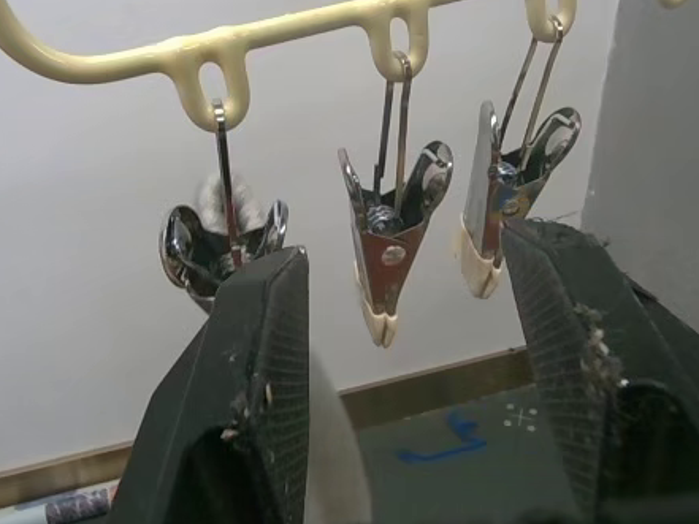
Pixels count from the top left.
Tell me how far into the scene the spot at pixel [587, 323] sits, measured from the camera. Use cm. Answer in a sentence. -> Looking through the camera, the spot at pixel [587, 323] is about 7.2 cm away.
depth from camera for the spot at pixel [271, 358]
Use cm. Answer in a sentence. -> The z-distance from the camera to the spot at pixel [271, 358] is 7.6 cm.
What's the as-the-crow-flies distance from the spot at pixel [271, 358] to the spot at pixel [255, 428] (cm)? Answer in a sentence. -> The Euclidean distance from the spot at pixel [271, 358] to the spot at pixel [255, 428] measures 1.0 cm.
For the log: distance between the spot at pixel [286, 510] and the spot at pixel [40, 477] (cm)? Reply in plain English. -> Straight-line distance, the spot at pixel [286, 510] to the spot at pixel [40, 477]: 106.5 cm.
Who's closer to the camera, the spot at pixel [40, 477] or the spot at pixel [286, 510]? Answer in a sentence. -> Between the spot at pixel [40, 477] and the spot at pixel [286, 510], the one more in the foreground is the spot at pixel [286, 510].
